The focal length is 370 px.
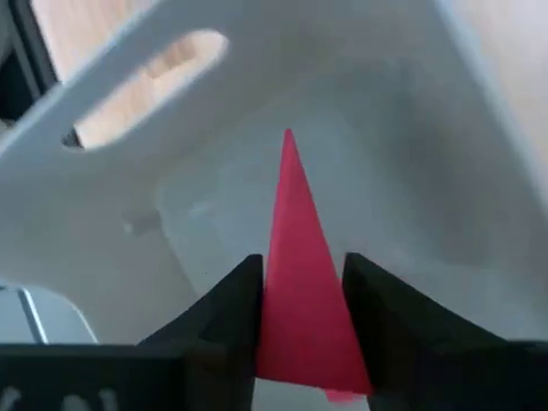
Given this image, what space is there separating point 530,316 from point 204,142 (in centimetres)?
14.1

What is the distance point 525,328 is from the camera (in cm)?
13.1

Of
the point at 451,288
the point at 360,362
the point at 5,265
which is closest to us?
the point at 360,362

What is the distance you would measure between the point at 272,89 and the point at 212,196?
53 millimetres

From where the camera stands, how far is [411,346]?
0.066 m

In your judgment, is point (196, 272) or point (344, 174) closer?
point (344, 174)

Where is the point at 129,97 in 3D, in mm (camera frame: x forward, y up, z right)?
(175, 52, -69)

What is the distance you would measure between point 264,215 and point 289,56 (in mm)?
64

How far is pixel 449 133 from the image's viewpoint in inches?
5.01

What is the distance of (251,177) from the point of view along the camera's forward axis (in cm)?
15.6

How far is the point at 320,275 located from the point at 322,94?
0.262 ft

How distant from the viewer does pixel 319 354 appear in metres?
0.078

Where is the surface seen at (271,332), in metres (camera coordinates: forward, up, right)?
(0.080, -0.028, -0.001)

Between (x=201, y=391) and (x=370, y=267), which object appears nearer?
(x=201, y=391)

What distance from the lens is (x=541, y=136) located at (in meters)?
0.119

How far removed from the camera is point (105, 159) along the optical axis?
0.130 metres

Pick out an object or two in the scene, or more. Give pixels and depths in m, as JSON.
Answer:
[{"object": "red wedge block", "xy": [301, 284], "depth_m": 0.084}, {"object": "grey tray", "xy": [445, 171], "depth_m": 0.130}]

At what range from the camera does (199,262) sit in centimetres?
17.4
